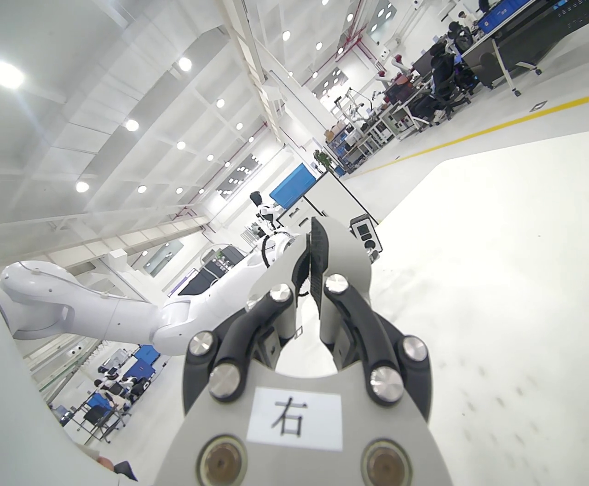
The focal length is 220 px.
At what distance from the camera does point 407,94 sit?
412.7 cm

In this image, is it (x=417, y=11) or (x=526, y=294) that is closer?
(x=526, y=294)

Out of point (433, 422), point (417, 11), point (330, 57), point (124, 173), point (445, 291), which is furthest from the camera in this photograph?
point (330, 57)

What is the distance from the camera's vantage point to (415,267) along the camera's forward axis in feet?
1.264

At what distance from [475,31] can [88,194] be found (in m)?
6.714

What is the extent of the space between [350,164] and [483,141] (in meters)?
4.036

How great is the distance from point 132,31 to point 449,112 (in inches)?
191.61

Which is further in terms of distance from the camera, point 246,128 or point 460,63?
point 246,128

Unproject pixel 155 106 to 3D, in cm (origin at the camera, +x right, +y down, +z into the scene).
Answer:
(-236.9, -206.2, 342.9)

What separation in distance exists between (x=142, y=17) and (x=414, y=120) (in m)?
4.599

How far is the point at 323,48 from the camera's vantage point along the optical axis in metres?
5.043

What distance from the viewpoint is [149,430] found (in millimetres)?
2741

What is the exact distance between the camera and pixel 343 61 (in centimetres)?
598.5

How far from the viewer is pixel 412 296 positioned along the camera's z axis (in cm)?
34.0

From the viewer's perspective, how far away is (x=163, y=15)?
236.7cm

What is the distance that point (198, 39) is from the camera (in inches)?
120.44

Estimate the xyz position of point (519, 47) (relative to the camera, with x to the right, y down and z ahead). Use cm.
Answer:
(238.4, -198.4, 207.0)

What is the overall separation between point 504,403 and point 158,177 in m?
5.890

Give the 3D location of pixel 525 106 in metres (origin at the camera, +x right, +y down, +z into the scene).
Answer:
(2.236, -1.230, 1.976)

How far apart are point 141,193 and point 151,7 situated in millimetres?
3557

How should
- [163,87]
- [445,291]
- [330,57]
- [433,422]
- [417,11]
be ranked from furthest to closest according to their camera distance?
[330,57], [417,11], [163,87], [445,291], [433,422]

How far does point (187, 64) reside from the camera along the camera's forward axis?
3264mm

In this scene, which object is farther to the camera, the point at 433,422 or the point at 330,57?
the point at 330,57
